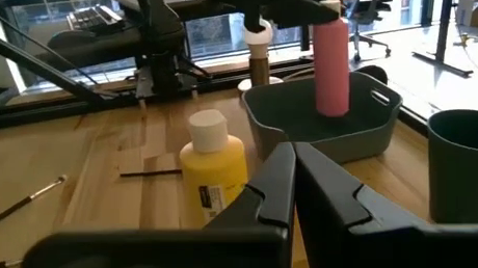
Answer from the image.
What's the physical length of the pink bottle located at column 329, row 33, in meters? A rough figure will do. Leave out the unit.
0.14
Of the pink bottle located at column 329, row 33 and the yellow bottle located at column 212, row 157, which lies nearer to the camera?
yellow bottle
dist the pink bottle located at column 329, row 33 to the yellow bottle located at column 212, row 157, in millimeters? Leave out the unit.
272
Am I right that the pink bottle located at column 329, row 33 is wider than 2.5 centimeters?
Yes
